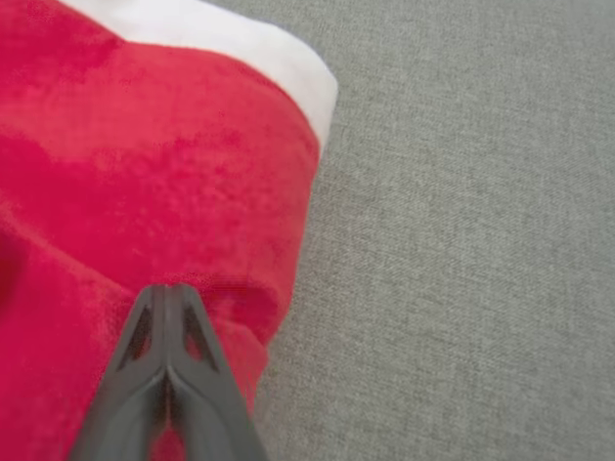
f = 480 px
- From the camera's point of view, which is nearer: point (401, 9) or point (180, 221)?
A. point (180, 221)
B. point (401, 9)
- A.
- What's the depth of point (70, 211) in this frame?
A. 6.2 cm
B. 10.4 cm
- B.
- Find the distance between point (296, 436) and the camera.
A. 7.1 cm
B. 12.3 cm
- B.
